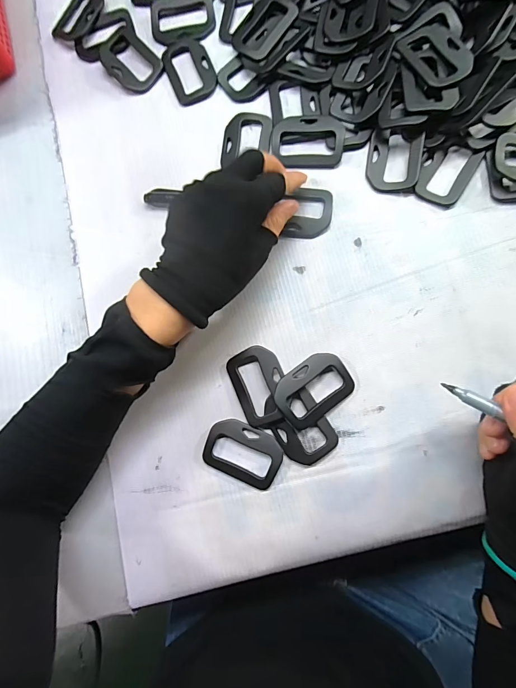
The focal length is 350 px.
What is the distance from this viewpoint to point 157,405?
298mm

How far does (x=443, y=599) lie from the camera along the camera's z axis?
1.247 feet

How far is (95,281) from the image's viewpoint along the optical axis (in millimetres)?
315

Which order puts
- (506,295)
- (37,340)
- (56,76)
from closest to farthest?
(506,295) < (37,340) < (56,76)

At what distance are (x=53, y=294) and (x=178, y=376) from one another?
0.455 ft

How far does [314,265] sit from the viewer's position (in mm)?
296

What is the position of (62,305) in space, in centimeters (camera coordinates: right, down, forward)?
(-17.3, -3.4, 31.5)

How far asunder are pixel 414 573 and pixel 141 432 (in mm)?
339

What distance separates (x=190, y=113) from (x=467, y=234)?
266mm

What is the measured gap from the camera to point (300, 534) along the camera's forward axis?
0.894 feet

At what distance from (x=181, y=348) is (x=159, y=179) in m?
0.158

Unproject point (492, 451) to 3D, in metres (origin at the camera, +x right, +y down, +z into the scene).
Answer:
(0.154, 0.071, 0.232)

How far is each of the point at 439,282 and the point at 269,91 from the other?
22.6cm

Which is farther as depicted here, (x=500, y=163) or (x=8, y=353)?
(x=8, y=353)

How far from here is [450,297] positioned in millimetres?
278

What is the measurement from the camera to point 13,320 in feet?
1.048

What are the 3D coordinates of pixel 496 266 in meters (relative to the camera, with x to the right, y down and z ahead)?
(0.186, -0.060, 0.276)

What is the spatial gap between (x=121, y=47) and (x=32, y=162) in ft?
0.459

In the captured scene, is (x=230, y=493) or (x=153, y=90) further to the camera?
(x=153, y=90)

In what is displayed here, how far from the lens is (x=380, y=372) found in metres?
0.279

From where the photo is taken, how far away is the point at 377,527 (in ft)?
0.875

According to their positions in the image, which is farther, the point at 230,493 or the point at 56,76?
the point at 56,76

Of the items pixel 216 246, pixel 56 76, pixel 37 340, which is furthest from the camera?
pixel 56 76
